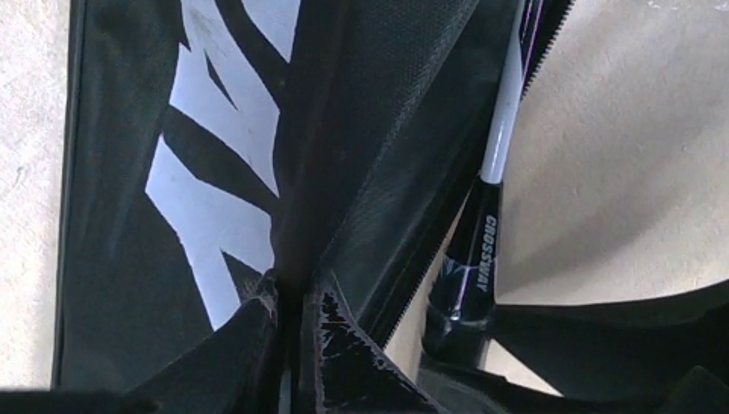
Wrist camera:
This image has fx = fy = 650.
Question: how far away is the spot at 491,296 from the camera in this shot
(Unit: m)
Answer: 0.227 m from the camera.

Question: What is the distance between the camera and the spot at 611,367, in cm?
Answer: The spot at 611,367 sits about 20.5 cm away.

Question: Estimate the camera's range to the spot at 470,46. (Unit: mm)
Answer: The camera is 200 mm from the spot at 470,46.

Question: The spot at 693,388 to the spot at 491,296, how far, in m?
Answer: It comes to 0.096 m.

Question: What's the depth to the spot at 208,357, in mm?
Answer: It's 93 mm away.

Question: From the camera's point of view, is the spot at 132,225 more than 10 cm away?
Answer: yes

